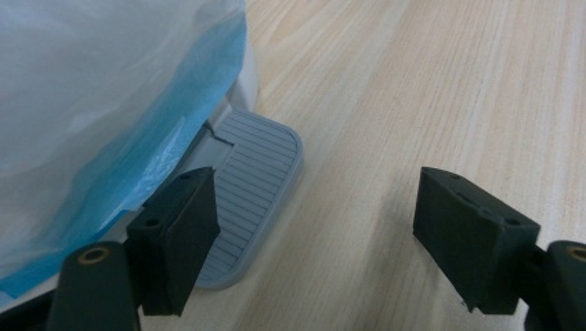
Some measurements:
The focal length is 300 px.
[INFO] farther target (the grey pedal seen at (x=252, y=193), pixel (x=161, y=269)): the grey pedal seen at (x=252, y=193)
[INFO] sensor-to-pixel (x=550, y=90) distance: 130 mm
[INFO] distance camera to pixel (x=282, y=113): 150 mm
